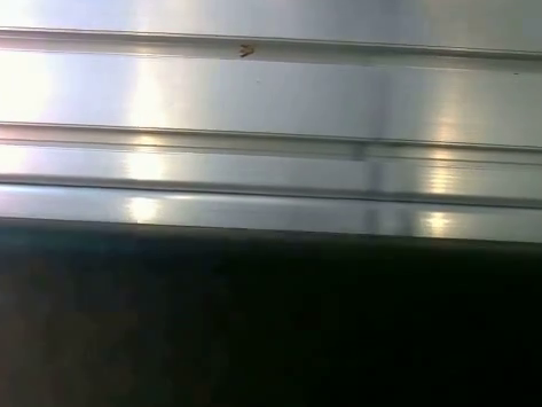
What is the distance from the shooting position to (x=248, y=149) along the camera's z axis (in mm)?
198

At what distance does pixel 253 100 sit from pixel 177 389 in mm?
121

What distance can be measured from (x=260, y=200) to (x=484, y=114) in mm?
103

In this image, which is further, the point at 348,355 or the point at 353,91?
the point at 353,91

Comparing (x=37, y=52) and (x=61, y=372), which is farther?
(x=37, y=52)

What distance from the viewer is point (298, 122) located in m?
0.196

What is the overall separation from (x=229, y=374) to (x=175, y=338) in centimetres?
1.8

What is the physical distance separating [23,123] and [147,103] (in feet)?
0.178

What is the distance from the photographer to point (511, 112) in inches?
7.78

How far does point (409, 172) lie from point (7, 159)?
17.4 centimetres

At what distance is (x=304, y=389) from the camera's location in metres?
0.125

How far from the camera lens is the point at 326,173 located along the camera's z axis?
198mm

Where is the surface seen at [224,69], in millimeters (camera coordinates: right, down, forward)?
(-20, -57, 196)

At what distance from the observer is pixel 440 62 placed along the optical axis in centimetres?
19.7

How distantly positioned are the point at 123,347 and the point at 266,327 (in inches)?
1.61

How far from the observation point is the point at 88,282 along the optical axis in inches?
4.98

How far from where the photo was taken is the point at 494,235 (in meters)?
0.194

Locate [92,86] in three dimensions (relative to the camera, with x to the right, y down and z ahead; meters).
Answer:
(-0.077, -0.050, 0.195)

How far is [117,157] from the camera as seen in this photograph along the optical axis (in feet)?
0.644

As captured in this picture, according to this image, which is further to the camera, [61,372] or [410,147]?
[410,147]

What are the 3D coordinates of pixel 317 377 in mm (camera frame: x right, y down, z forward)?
(13, 49, 126)
